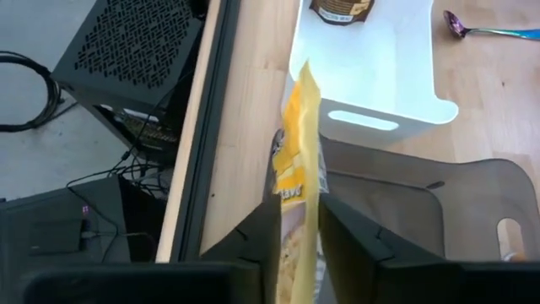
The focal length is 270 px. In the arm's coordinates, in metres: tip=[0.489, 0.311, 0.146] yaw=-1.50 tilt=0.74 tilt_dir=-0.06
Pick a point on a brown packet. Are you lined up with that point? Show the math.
Brown packet: pixel (332, 15)
Spot straight below the gripper: (297, 202)
Offset right in the image ≈ 0.072 m
Offset up in the image ≈ 0.240 m
Image right, in the arm's axes = (cos(yaw), sin(yaw)) = (cos(-1.50), sin(-1.50)) = (0.071, -0.997)
Image up, in the arm's axes = (-sin(yaw), cos(yaw)) = (0.997, 0.071)
Move = offset right × image right + offset up × image up = 0.072 × (0.071, -0.997) + 0.240 × (0.997, 0.071) = (0.244, -0.055) m
New position = tip + move = (0.489, 0.311) + (0.244, -0.055) = (0.733, 0.256) m
Length of the move = √(0.244² + (-0.055)²) = 0.250 m
Lined up (within 0.02 m)? 0.250 ≥ 0.02, so no
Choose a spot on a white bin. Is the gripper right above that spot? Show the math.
White bin: pixel (369, 57)
Spot straight below the gripper: (297, 202)
Offset right in the image ≈ 0.119 m
Offset up in the image ≈ 0.199 m
Image right, in the arm's axes = (cos(yaw), sin(yaw)) = (cos(-1.50), sin(-1.50)) = (0.071, -0.997)
Image up, in the arm's axes = (-sin(yaw), cos(yaw)) = (0.997, 0.071)
Move = offset right × image right + offset up × image up = 0.119 × (0.071, -0.997) + 0.199 × (0.997, 0.071) = (0.207, -0.105) m
New position = tip + move = (0.489, 0.311) + (0.207, -0.105) = (0.696, 0.206) m
Length of the move = √(0.207² + (-0.105)²) = 0.232 m
Lined up (within 0.02 m)? 0.232 ≥ 0.02, so no
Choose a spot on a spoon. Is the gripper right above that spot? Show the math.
Spoon: pixel (460, 30)
Spot straight below the gripper: (297, 202)
Offset right in the image ≈ 0.241 m
Offset up in the image ≈ 0.248 m
Image right, in the arm's axes = (cos(yaw), sin(yaw)) = (cos(-1.50), sin(-1.50)) = (0.071, -0.997)
Image up, in the arm's axes = (-sin(yaw), cos(yaw)) = (0.997, 0.071)
Move = offset right × image right + offset up × image up = 0.241 × (0.071, -0.997) + 0.248 × (0.997, 0.071) = (0.264, -0.223) m
New position = tip + move = (0.489, 0.311) + (0.264, -0.223) = (0.753, 0.088) m
Length of the move = √(0.264² + (-0.223)²) = 0.346 m
Lined up (within 0.02 m)? 0.346 ≥ 0.02, so no
